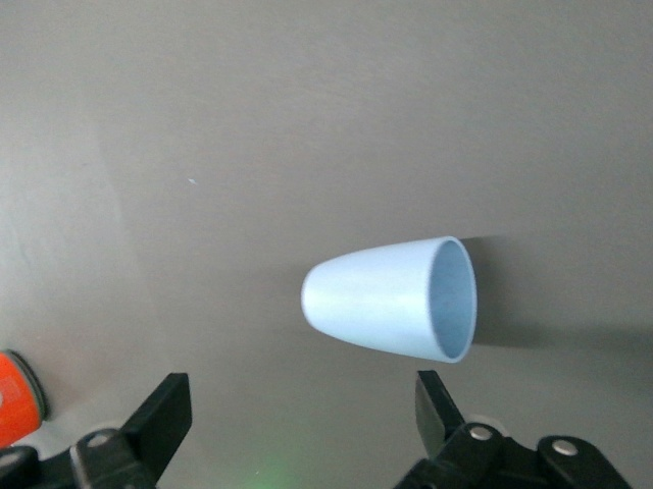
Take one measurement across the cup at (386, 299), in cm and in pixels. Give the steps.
Physical size ≈ 11.9 cm
Edge pixels: (302, 299), (475, 299)
Apparent size = 475 − 302 = 173 px
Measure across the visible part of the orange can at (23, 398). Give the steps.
Physical size ≈ 14.6 cm
Edge pixels: (23, 359), (23, 436)
Apparent size = 436 − 359 = 77 px
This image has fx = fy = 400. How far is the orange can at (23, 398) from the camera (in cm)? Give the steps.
Depth = focal length × physical size ÷ apparent size = 400 × 14.6 ÷ 77 = 75.8 cm
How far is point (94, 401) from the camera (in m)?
0.660
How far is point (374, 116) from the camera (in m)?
0.277
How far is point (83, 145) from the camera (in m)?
0.468
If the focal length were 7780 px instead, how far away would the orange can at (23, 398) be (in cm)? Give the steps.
Depth = focal length × physical size ÷ apparent size = 7780 × 14.6 ÷ 77 = 1475.2 cm
